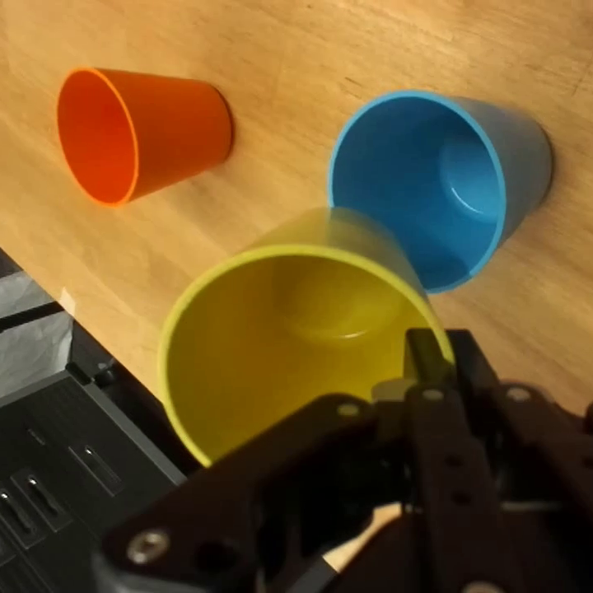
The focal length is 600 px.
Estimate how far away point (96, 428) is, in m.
1.717
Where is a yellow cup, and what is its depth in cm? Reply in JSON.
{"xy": [287, 324], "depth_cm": 23.1}
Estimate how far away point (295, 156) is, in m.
0.364
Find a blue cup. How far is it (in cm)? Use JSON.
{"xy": [441, 170], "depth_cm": 30.3}
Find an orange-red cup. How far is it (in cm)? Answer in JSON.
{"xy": [144, 122], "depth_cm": 33.0}
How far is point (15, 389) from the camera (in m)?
1.928
